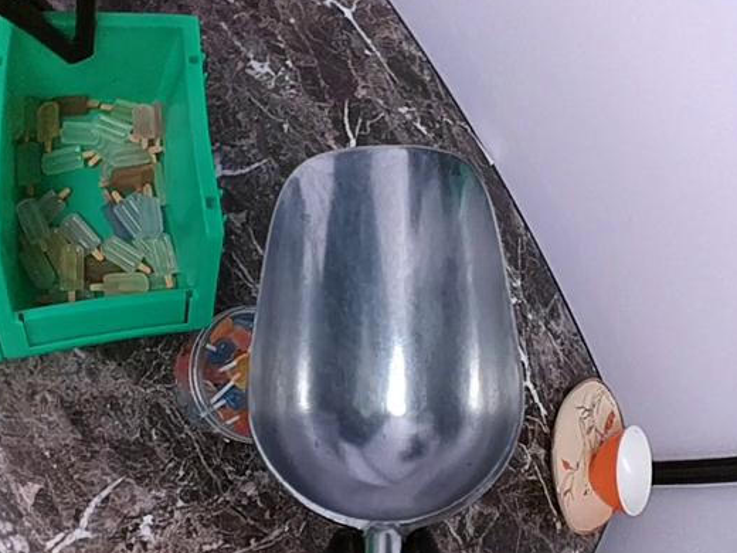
Is pixel <607, 132> out past 31 inches from the camera?
=> no
What's the distance from my viewpoint to pixel <695, 6>, in inches?
=> 14.4 inches
At what distance from the camera does pixel <244, 190> appear, in inches?
=> 14.6 inches
Report the depth difference of pixel <705, 92> with respect to pixel <209, 506>. (in inches)
=> 4.5 inches
Where along the depth axis is pixel <736, 460>, counting from the camera, in inches?
=> 22.0 inches
